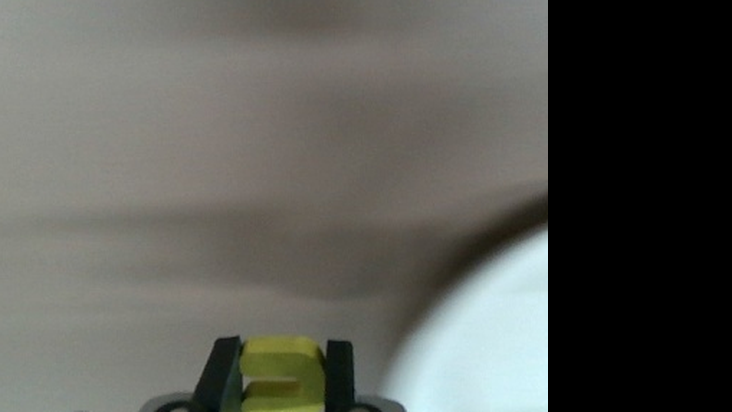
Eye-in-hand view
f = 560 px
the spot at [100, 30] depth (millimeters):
187
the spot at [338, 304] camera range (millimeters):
225
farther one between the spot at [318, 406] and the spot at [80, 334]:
spot at [80, 334]
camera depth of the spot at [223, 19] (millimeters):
181
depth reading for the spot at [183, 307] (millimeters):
235
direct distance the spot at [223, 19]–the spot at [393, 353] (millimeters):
149
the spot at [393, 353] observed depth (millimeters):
234
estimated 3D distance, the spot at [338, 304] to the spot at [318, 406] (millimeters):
76
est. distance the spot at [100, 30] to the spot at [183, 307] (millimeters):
112
